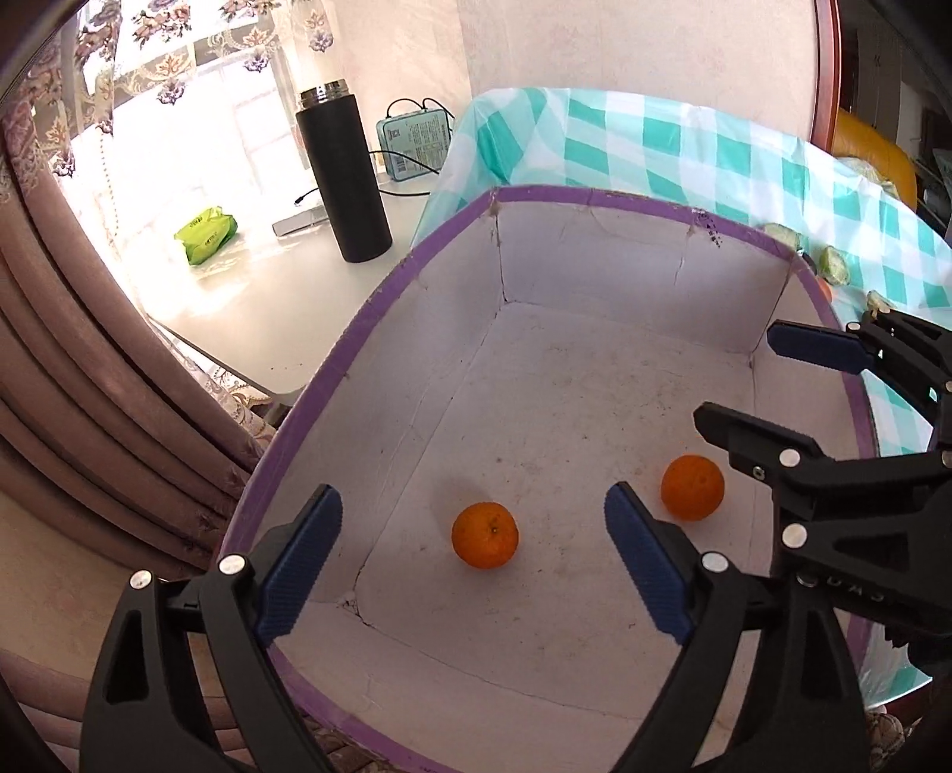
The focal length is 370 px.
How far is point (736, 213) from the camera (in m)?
0.37
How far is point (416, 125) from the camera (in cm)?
51.4
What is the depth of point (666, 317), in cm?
28.0
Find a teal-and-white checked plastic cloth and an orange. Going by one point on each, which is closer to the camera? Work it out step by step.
Teal-and-white checked plastic cloth: at (708, 159), depth ≈ 36.4 cm
Orange: at (484, 530), depth ≈ 19.0 cm
Depths: 19.0 < 36.4
Closer to the camera: orange
